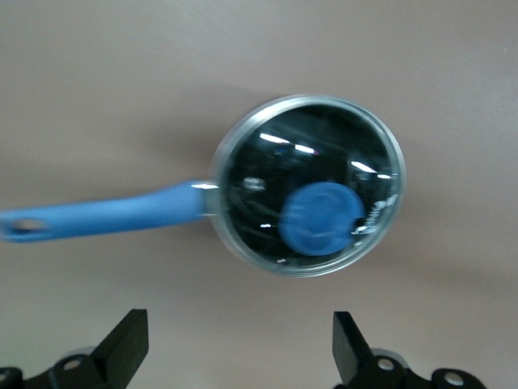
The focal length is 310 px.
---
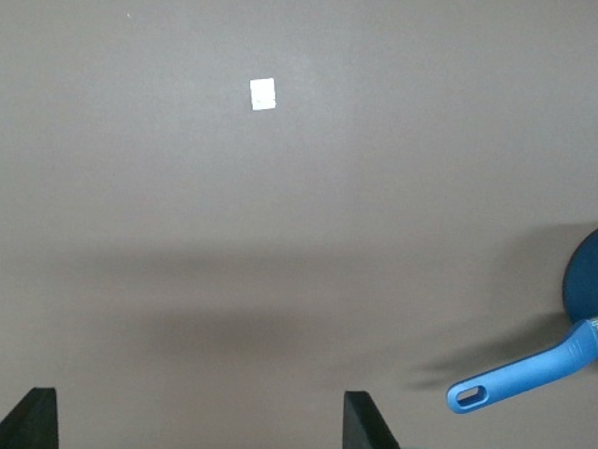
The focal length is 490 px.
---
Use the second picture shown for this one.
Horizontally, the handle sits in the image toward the right.
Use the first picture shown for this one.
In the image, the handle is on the left.
